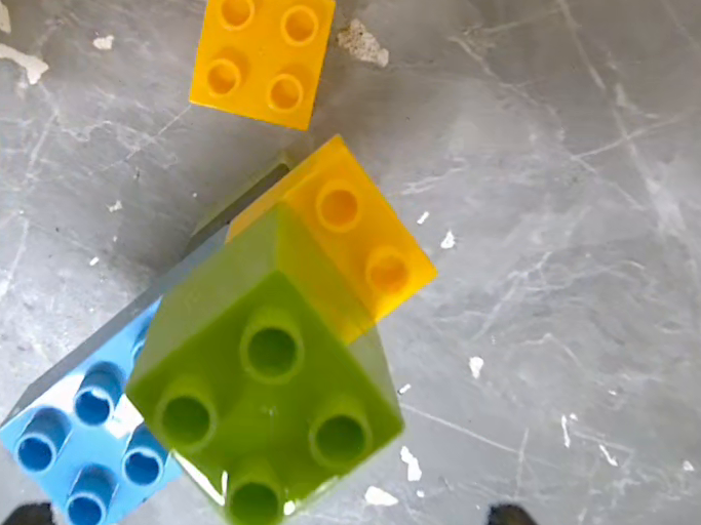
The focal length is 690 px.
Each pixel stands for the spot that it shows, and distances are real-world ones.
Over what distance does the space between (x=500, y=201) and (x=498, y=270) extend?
1.9 cm

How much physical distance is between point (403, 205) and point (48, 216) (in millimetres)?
105

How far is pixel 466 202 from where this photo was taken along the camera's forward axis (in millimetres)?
205

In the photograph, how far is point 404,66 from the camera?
0.192 m

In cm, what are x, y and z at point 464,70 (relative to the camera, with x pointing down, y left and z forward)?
(-5.1, -3.1, 19.4)

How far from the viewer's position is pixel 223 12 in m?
0.164

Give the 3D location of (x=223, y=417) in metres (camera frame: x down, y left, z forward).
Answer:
(0.021, 0.019, 0.105)

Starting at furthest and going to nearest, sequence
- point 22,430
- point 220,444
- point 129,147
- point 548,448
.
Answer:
point 548,448, point 129,147, point 22,430, point 220,444

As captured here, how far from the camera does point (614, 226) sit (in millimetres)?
212

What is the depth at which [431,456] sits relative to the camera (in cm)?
22.8

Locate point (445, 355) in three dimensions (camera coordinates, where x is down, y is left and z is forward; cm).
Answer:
(2.4, -2.7, 21.8)

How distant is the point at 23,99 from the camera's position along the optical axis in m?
0.184

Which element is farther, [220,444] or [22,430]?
[22,430]

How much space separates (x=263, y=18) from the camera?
166mm

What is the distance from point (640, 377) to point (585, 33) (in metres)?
0.097

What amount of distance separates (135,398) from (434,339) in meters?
0.125

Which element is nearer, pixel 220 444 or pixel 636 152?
pixel 220 444

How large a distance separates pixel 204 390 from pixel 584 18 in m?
0.149

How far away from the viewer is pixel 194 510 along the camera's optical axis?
0.740 feet

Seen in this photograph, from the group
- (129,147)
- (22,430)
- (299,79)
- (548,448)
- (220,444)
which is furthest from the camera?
(548,448)

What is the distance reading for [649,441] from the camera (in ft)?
0.763

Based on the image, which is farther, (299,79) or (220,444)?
(299,79)

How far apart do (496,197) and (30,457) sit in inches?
5.40
